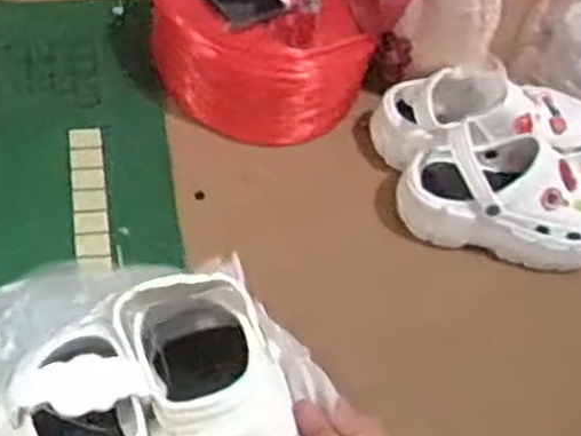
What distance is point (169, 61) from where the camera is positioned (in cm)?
100.8

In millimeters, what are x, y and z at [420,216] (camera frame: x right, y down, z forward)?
(136, -1, 977)

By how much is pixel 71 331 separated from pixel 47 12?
626 millimetres

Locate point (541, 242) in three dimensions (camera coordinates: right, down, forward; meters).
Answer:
(0.257, 0.025, 0.964)

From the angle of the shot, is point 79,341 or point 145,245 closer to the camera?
point 79,341

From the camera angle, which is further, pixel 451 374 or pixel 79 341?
pixel 451 374

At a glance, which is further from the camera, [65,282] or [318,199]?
[318,199]

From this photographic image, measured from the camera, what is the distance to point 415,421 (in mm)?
931

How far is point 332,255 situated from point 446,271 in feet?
0.395

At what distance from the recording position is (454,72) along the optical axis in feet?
3.256

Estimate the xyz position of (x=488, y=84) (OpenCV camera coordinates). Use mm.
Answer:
(206, -142, 970)

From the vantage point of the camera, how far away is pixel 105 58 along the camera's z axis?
1.064 meters

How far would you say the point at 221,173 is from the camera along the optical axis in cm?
101.7

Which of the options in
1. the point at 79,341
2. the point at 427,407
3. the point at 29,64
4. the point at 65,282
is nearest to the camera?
the point at 79,341

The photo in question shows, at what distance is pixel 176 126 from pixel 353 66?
21.7 centimetres

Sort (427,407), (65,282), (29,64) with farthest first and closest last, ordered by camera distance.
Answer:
(29,64) > (427,407) > (65,282)

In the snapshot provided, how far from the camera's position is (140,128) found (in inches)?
39.73

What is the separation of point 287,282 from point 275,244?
0.151 ft

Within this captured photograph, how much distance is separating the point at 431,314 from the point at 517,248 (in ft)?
0.379

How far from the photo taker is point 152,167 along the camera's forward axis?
0.987 m

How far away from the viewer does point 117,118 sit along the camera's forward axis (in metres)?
1.016

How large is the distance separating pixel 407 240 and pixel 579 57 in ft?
1.062

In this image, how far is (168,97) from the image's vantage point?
1.045 metres
